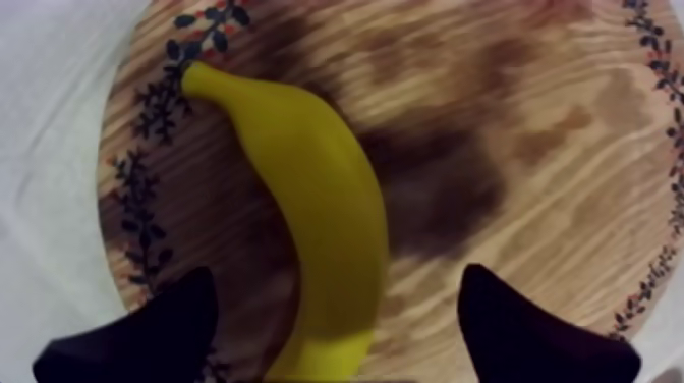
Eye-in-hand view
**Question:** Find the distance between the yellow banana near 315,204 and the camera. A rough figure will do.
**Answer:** 118 mm.

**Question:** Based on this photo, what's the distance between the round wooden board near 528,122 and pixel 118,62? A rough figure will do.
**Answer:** They're about 162 mm apart.

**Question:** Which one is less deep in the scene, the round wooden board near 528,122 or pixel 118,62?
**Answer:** Pixel 118,62, it seems.

